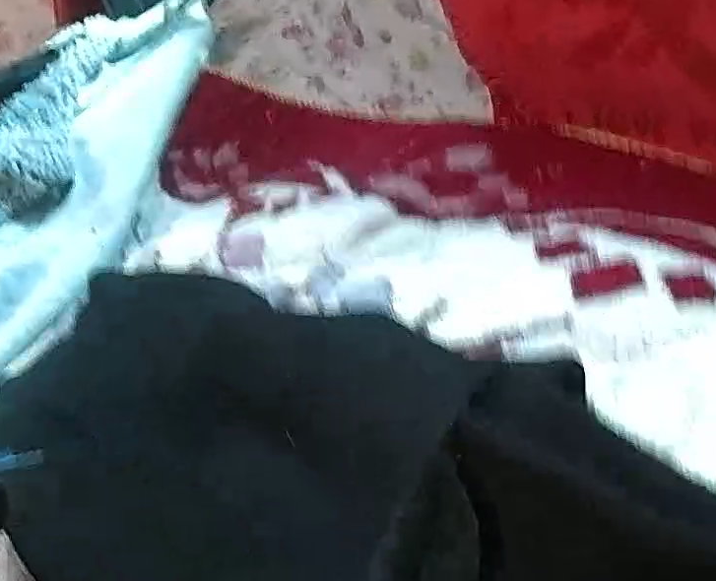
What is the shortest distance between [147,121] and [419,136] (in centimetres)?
26.4

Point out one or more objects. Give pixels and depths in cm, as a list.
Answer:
- pants [241, 468]: 18.6 cm

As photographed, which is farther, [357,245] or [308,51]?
[308,51]

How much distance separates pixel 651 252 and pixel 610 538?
16.3cm

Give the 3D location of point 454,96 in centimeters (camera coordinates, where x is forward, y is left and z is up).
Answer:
(54.2, -7.8, 18.2)

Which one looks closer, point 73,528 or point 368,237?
point 73,528

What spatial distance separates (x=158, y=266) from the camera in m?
0.40

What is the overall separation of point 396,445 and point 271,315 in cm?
9.2

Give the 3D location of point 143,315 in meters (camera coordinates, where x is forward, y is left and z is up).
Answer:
(0.273, 0.100, -0.006)

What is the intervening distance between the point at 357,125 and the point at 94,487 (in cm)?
35.0

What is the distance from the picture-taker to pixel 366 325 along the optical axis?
0.20m

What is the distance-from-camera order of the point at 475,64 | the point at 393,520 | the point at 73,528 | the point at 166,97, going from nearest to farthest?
1. the point at 393,520
2. the point at 73,528
3. the point at 475,64
4. the point at 166,97

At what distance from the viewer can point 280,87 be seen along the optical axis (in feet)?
1.95

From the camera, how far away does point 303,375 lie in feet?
0.63

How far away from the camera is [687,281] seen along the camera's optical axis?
0.709ft

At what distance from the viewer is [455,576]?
4.83 inches

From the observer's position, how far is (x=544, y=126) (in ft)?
1.22

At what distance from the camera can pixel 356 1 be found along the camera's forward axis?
1.998ft
